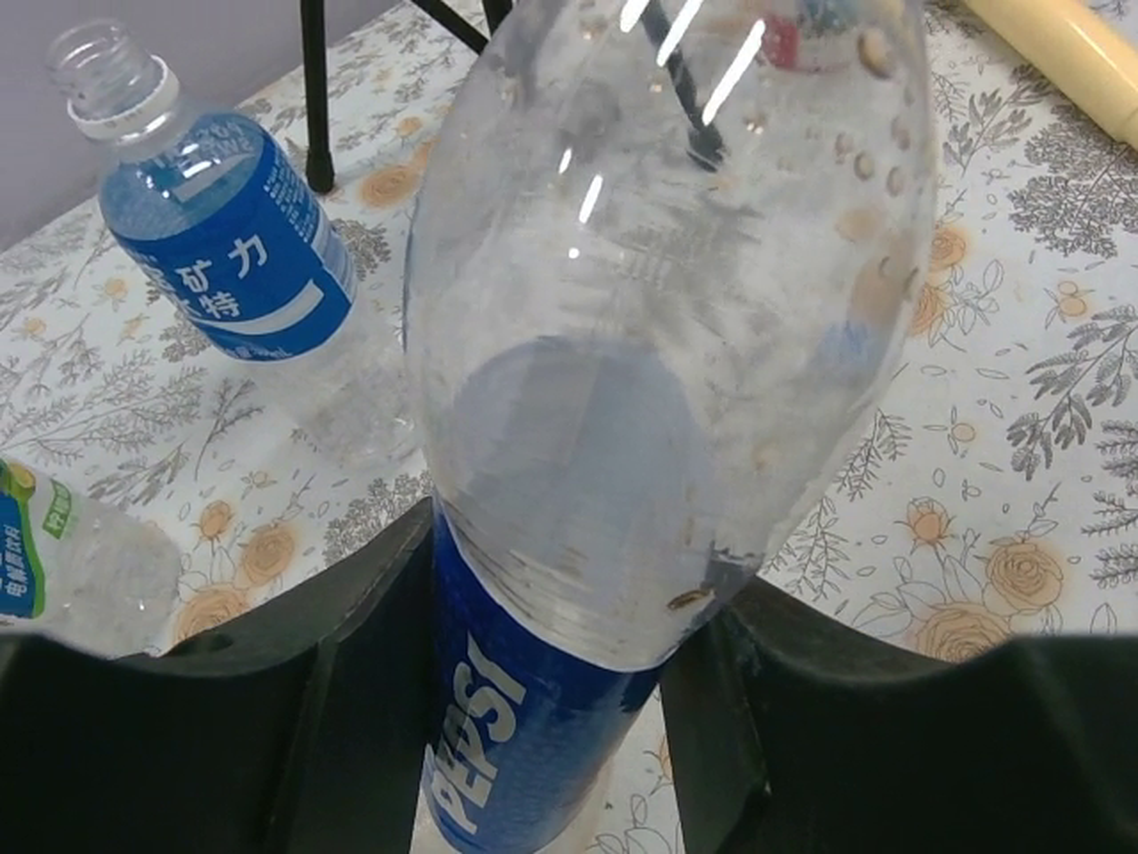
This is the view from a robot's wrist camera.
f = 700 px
<question>How much does the bottle at (203, 200) measure along its longest side? Round it.</question>
<answer>~21 centimetres</answer>
<question>How far should the jaws open to grab the bottle at (203, 200)? Round it.</question>
<answer>~6 centimetres</answer>
<question>Checking: how far is the bottle at (203, 200) from my camera right now? Round it.</question>
<answer>~21 centimetres</answer>
